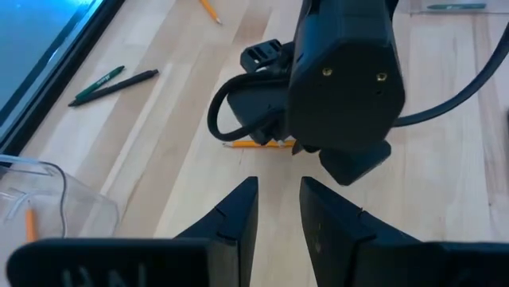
The fingertips will meet the green pencil located at <117, 71> after a gripper-frame move of 24 cm to the left, 3 cm up and 34 cm forward.
